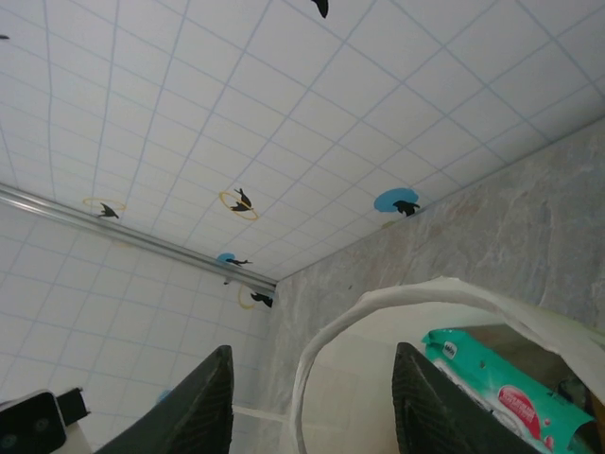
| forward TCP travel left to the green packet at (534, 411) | 51 millimeters |
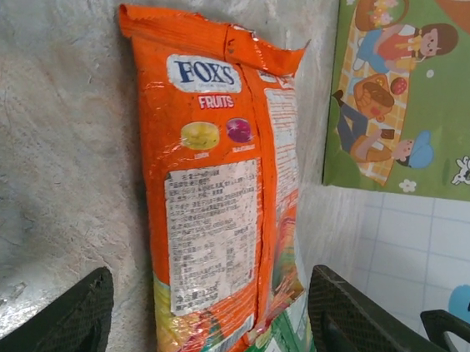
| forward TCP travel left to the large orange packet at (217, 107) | 59 millimeters |
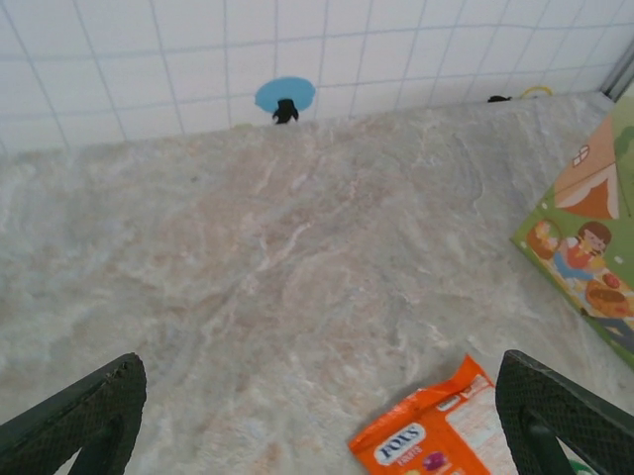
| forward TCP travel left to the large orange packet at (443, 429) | 130 millimeters |
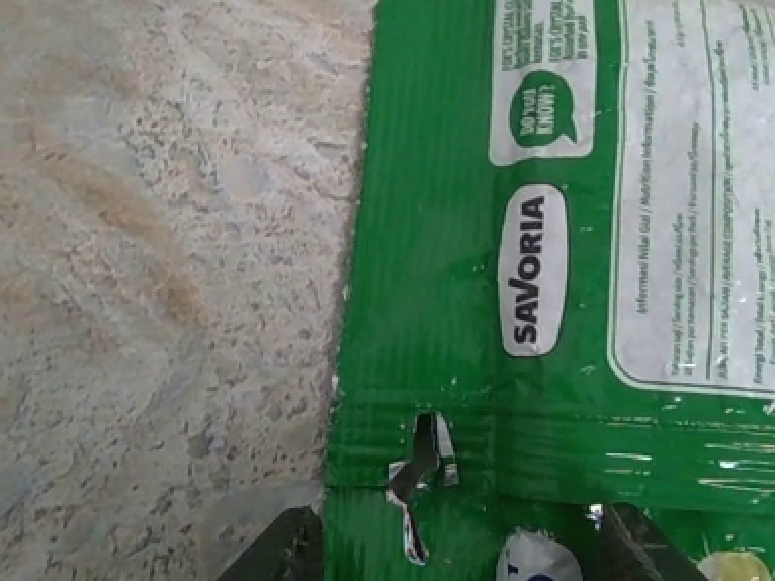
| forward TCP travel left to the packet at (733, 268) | 21 millimeters |
